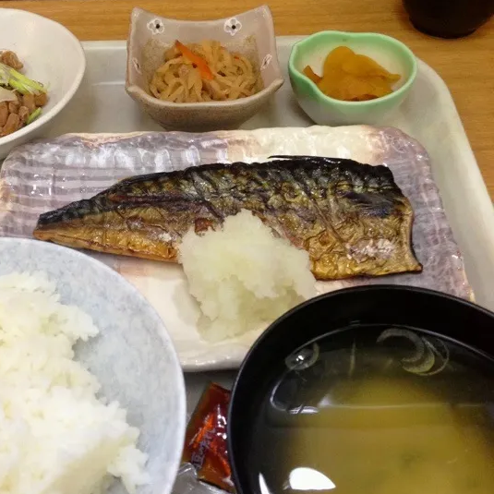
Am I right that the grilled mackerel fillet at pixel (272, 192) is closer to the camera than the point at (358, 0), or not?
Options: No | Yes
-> Yes
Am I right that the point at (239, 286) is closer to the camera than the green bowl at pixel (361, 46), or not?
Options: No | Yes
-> Yes
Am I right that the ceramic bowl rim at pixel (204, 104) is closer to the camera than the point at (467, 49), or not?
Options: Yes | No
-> Yes
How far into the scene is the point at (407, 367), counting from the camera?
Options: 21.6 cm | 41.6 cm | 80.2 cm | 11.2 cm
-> 41.6 cm
